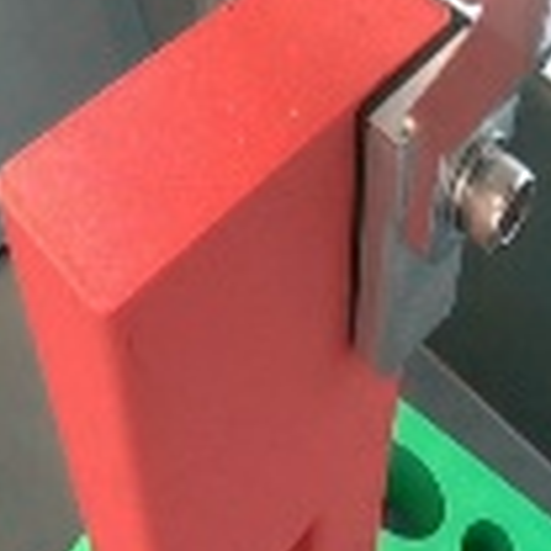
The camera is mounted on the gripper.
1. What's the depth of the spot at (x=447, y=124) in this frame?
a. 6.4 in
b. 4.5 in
b
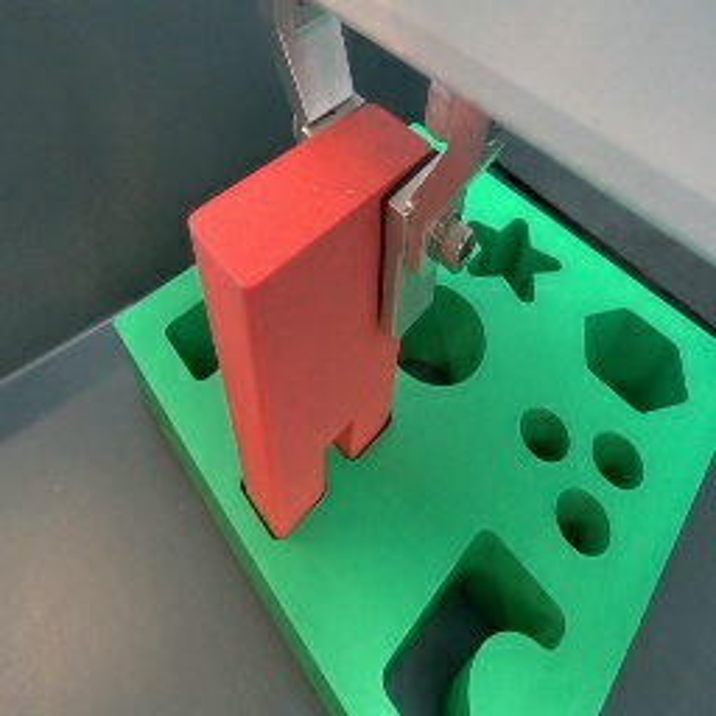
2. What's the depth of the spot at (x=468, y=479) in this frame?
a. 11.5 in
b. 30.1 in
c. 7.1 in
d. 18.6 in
c
